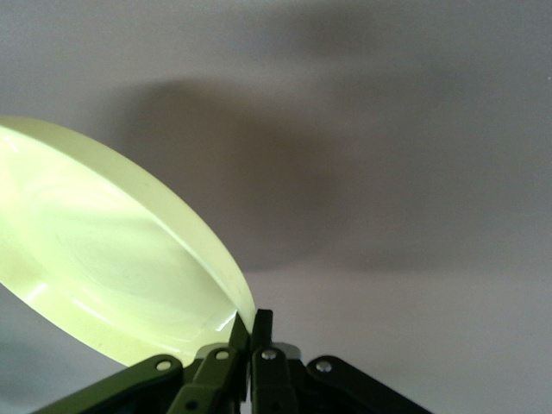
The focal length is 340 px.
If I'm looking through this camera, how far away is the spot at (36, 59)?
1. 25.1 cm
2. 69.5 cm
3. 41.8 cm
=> 1. 25.1 cm
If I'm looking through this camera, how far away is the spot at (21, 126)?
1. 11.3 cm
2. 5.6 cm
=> 1. 11.3 cm
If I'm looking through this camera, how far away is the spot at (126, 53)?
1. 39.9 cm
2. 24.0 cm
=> 2. 24.0 cm
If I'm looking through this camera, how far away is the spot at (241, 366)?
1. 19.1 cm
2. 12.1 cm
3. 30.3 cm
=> 2. 12.1 cm
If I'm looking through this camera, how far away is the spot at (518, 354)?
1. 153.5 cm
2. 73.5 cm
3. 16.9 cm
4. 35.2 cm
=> 4. 35.2 cm
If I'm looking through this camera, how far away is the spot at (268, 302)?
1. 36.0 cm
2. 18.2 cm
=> 1. 36.0 cm
